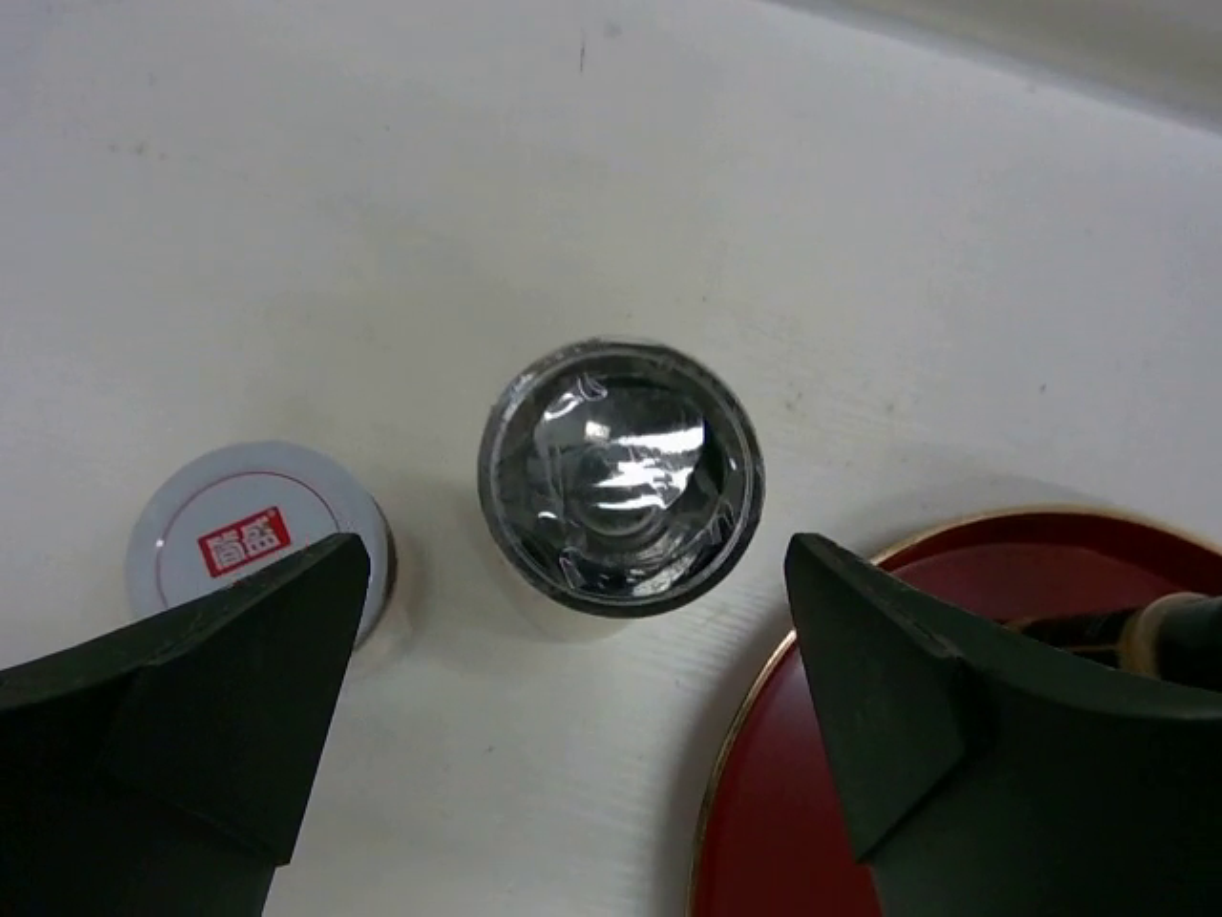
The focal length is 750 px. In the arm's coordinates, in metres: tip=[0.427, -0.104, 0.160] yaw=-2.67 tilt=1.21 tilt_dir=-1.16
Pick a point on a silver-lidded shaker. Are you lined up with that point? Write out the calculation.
Silver-lidded shaker: at (623, 478)
Going straight down, the gripper lands at: (570, 558)
Error right in the image ≈ 0.012 m
Error up in the image ≈ 0.017 m
Image right, in the arm's axes = (cos(yaw), sin(yaw)) = (cos(-2.67), sin(-2.67)) = (-0.891, -0.454)
Image up, in the arm's axes = (-sin(yaw), cos(yaw)) = (0.454, -0.891)
Move = error right * image right + error up * image up = 0.012 * (-0.891, -0.454) + 0.017 * (0.454, -0.891) = (-0.003, -0.021) m
Goal = tip + move = (0.427, -0.104) + (-0.003, -0.021) = (0.424, -0.125) m
Distance to move = sqrt((-0.003)^2 + (-0.021)^2) = 0.021 m
Lined up (within 0.02 m)? 0.021 >= 0.02, so no
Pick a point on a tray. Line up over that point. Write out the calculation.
Tray: at (1070, 574)
Going straight down, the gripper lands at: (570, 558)
Error right in the image ≈ 0.219 m
Error up in the image ≈ 0.023 m (measured parallel to the ground, though from here the point appears below the landing spot)
Image right, in the arm's axes = (cos(yaw), sin(yaw)) = (cos(-2.67), sin(-2.67)) = (-0.891, -0.454)
Image up, in the arm's axes = (-sin(yaw), cos(yaw)) = (0.454, -0.891)
Move = error right * image right + error up * image up = 0.219 * (-0.891, -0.454) + 0.023 * (0.454, -0.891) = (-0.185, -0.120) m
Goal = tip + move = (0.427, -0.104) + (-0.185, -0.120) = (0.242, -0.224) m
Distance to move = sqrt((-0.185)^2 + (-0.120)^2) = 0.221 m
Lined up already (within 0.02 m)? 0.221 >= 0.02, so no
